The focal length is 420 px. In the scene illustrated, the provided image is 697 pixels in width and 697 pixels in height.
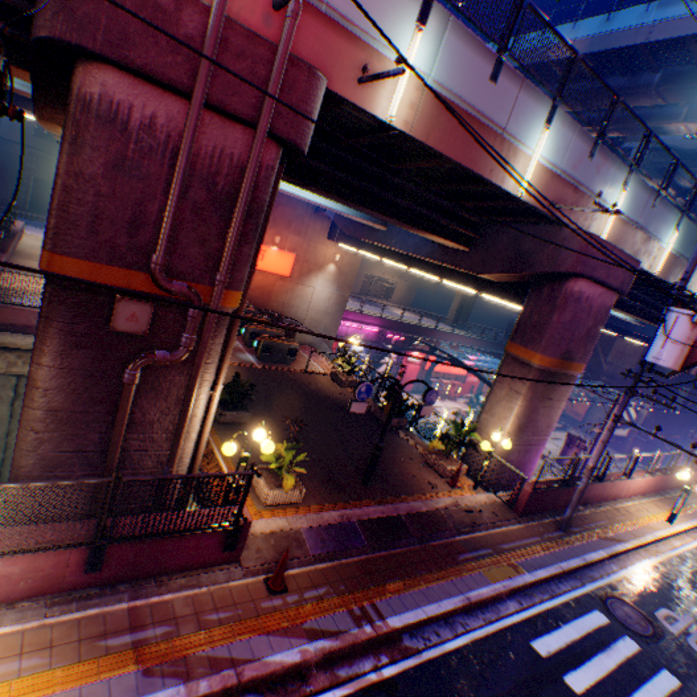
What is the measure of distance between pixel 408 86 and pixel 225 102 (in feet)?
14.6

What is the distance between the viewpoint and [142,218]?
658cm

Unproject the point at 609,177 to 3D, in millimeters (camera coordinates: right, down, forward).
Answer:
(8525, -5646, 13974)

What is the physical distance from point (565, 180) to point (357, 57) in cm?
802

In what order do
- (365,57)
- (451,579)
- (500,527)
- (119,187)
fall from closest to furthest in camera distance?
(119,187)
(365,57)
(451,579)
(500,527)

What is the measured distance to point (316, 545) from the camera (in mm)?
9691

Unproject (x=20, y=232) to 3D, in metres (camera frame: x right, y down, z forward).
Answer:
(-19.78, -7.05, 24.34)

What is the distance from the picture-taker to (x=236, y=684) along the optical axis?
6554 mm

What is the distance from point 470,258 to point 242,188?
1164 centimetres

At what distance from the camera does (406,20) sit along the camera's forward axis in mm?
8358

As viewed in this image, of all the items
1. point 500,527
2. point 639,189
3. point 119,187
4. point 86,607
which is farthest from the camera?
point 639,189

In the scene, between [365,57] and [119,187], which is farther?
[365,57]

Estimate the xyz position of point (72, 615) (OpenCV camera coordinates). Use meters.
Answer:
(-4.25, 4.08, 6.55)

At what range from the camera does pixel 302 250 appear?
89.5ft

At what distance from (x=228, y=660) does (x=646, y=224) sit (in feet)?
61.8

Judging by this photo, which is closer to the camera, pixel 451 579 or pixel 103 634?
pixel 103 634

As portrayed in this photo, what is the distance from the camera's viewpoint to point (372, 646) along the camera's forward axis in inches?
322

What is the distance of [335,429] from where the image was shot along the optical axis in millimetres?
15531

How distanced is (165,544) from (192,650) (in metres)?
1.65

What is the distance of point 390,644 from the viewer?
329 inches

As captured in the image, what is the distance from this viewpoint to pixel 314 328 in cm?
3013

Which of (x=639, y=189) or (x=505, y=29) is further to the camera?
(x=639, y=189)

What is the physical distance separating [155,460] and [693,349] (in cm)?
1442
